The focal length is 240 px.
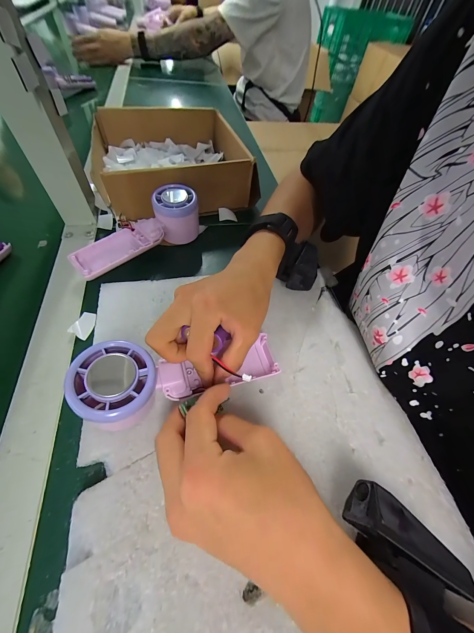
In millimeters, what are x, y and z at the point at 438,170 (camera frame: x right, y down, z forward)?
(143, -104, 171)

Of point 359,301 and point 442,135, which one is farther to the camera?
point 359,301

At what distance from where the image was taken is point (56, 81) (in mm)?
578

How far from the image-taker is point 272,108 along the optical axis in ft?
3.301

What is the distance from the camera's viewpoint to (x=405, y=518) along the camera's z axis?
15.3 centimetres

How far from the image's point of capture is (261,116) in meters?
1.014

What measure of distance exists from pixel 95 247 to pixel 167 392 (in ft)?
0.674

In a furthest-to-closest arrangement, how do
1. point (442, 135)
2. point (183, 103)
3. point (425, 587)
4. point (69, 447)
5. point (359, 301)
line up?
1. point (183, 103)
2. point (359, 301)
3. point (69, 447)
4. point (442, 135)
5. point (425, 587)

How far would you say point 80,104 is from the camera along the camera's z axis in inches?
24.28

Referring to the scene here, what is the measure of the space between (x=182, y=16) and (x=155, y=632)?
4.512 feet

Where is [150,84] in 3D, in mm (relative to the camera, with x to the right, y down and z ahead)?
(-256, -688, 712)

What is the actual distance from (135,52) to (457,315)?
3.898 feet

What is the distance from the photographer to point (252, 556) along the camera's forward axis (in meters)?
0.114

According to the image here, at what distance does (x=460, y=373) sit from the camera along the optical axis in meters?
0.175

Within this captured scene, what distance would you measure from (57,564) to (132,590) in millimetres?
53

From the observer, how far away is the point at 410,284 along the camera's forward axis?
200 millimetres

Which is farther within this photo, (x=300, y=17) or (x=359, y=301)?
(x=300, y=17)

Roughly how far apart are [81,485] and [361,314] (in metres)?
0.285

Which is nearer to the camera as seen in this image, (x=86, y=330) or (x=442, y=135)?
(x=442, y=135)

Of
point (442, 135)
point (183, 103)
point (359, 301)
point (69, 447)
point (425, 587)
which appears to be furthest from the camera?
point (183, 103)

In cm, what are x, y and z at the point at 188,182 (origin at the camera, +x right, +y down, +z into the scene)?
(-6.4, -17.9, 31.9)

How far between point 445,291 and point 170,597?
0.914ft

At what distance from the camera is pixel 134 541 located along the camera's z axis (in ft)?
0.522
